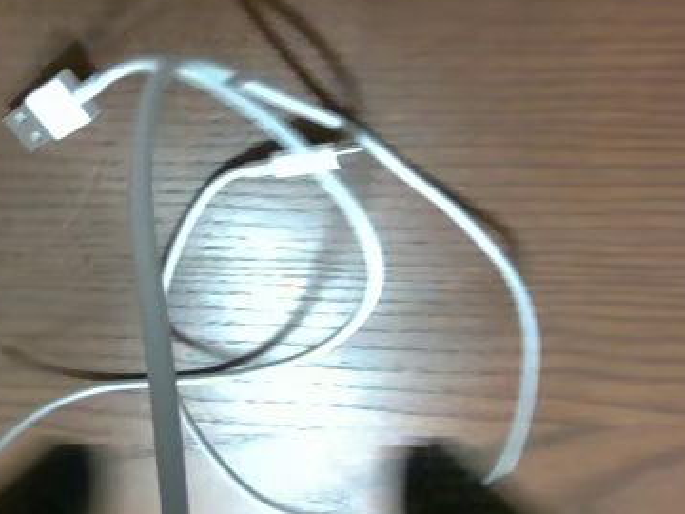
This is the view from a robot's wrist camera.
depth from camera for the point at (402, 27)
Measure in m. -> 0.162 meters
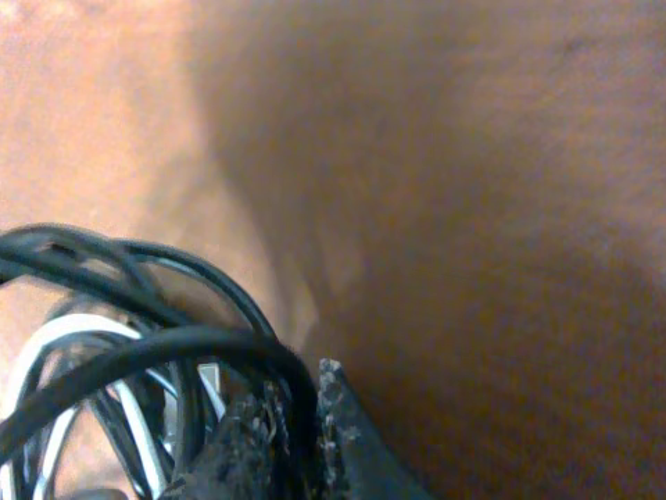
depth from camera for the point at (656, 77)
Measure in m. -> 0.081 meters
